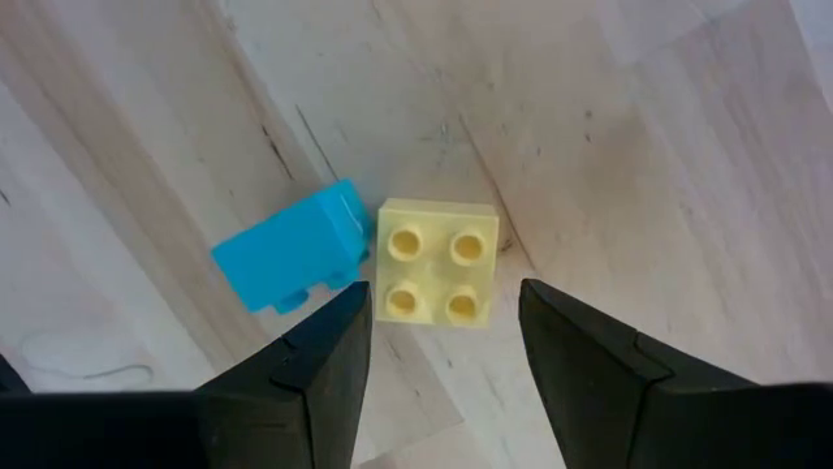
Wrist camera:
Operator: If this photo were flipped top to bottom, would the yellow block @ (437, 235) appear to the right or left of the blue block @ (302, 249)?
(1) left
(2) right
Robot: 2
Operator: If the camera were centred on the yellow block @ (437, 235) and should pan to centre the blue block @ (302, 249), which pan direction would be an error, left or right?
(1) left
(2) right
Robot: 2
